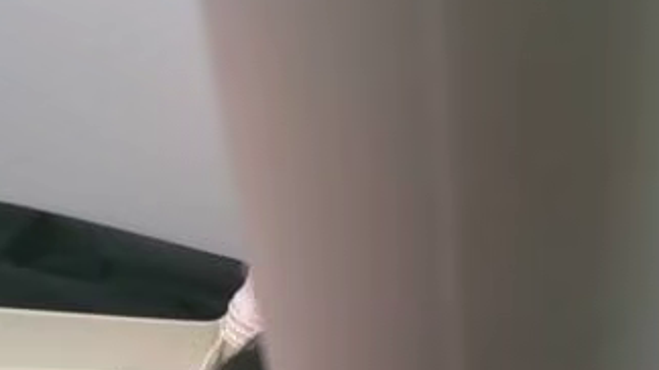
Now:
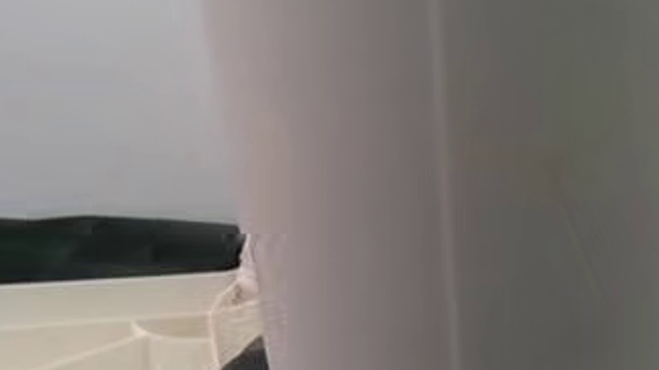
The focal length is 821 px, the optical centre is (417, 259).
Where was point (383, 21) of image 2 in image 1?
out of view
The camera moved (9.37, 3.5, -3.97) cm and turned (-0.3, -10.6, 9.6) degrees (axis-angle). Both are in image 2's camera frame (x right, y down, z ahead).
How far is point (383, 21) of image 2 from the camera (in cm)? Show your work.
Same point in image 1: out of view, so can't triangulate
Depth by eye ~ 5.1 cm
